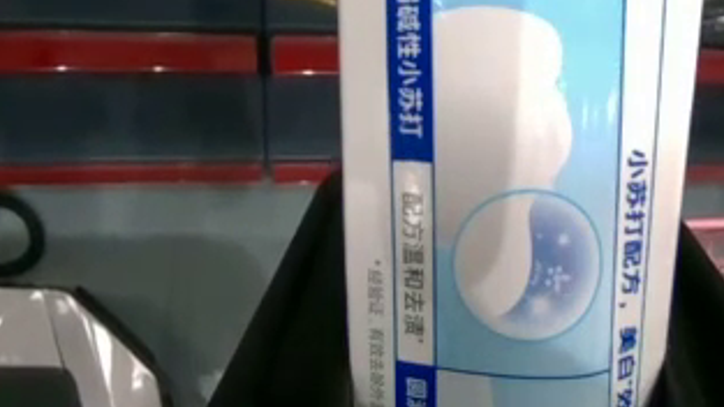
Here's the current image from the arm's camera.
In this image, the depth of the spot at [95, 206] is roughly 1134 millimeters.
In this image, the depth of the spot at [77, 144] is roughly 1070 millimeters.
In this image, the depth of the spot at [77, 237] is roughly 1134 millimeters.
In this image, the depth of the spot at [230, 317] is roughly 1156 millimeters.
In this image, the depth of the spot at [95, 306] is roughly 923 millimeters.
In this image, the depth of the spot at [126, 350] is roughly 897 millimeters.
